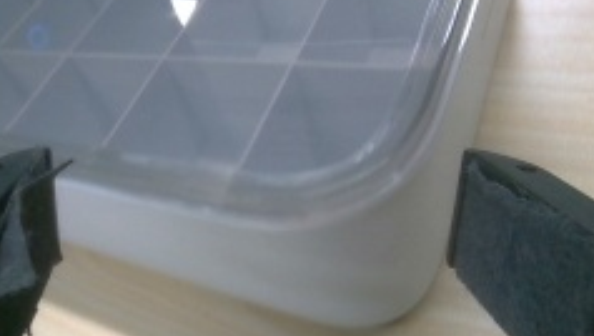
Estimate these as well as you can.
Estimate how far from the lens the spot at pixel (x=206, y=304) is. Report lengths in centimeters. around 22.3 cm
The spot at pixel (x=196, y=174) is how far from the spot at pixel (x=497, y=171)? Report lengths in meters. around 0.088 m
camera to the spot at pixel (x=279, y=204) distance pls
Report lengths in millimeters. around 146 mm
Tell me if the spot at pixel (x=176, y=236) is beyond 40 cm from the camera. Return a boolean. false
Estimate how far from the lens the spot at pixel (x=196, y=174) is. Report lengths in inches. around 6.2 in
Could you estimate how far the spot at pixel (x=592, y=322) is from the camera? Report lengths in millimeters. around 76 mm
